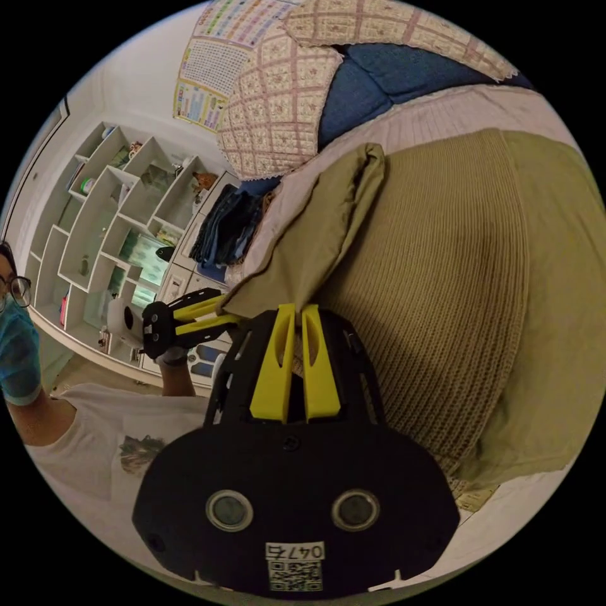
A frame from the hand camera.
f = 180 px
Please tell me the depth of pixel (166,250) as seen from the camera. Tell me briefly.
From the viewpoint of this photo, pixel (166,250) is 52.9 in away.

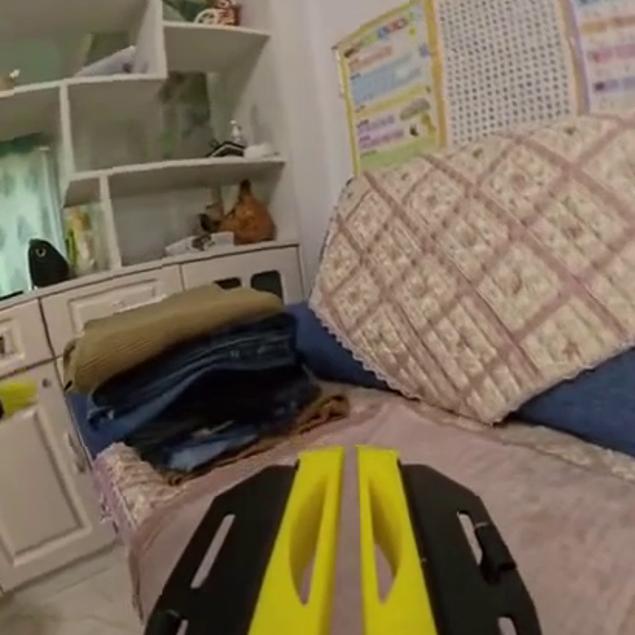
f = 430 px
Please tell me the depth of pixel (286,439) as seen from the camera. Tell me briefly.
From the viewpoint of this photo, pixel (286,439) is 35.2 in away.

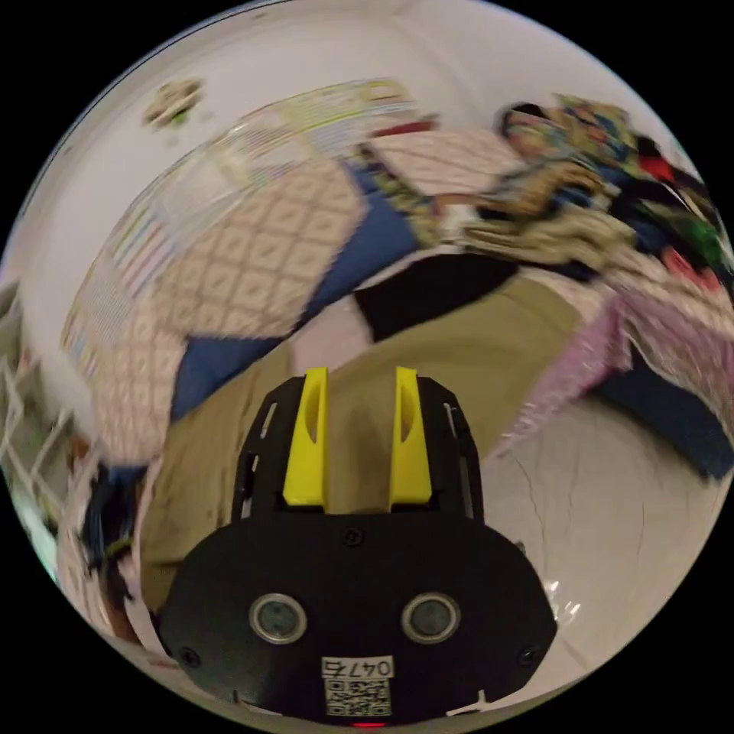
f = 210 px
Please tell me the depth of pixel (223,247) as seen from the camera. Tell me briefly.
From the viewpoint of this photo, pixel (223,247) is 26.3 in away.

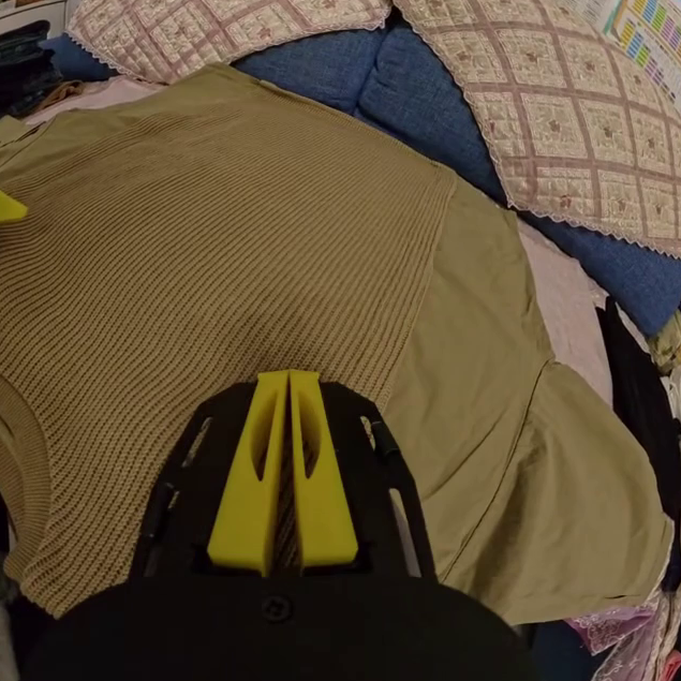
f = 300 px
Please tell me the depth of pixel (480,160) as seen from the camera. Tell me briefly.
From the viewpoint of this photo, pixel (480,160) is 22.8 in away.

